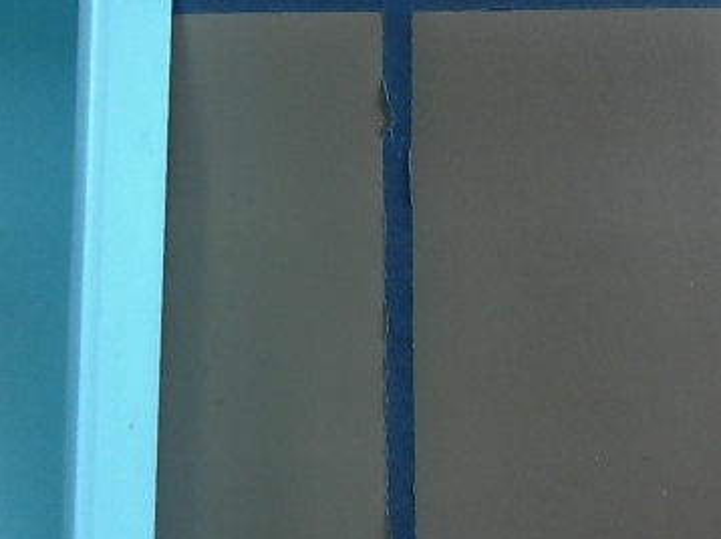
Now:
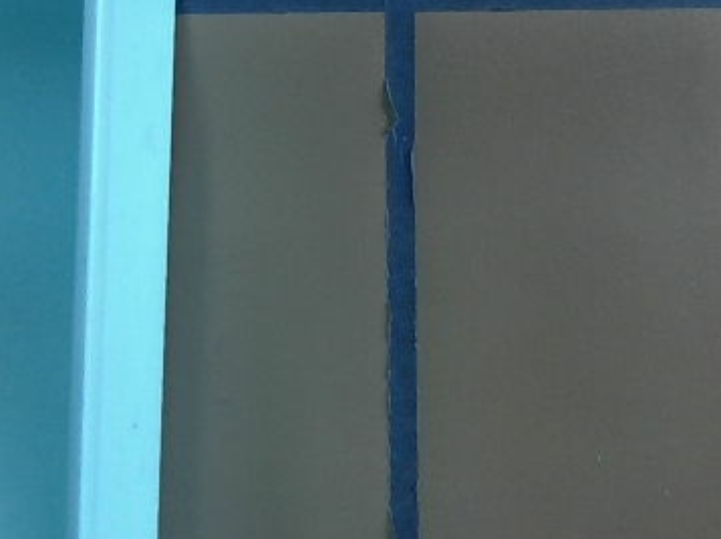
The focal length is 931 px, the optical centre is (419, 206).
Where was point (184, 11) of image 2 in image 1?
[180, 10]
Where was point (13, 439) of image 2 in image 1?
[9, 440]
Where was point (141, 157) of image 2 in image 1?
[138, 158]
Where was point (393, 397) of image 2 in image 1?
[391, 398]
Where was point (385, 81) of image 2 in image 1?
[383, 81]
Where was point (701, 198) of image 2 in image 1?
[699, 198]
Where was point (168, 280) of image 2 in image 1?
[164, 281]
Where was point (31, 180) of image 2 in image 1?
[27, 180]
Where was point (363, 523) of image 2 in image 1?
[360, 524]
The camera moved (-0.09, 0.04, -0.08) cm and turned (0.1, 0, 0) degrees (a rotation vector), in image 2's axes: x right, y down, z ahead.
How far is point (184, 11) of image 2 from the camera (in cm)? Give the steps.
In image 1: (180, 10)
Lens distortion: small
Corrected for the turn = (180, 10) rotated by (-0.1, 0, 0) degrees = (180, 12)
Disparity in x = 180 - 184 = -4 px, too small to triangulate
Estimated depth ~ 32.3 cm
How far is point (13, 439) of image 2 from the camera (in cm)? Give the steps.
In image 1: (9, 440)
Lens distortion: small
Corrected for the turn = (9, 440) rotated by (-0.1, 0, 0) degrees = (9, 442)
Disparity in x = 9 - 13 = -4 px, too small to triangulate
Estimated depth ~ 32.3 cm
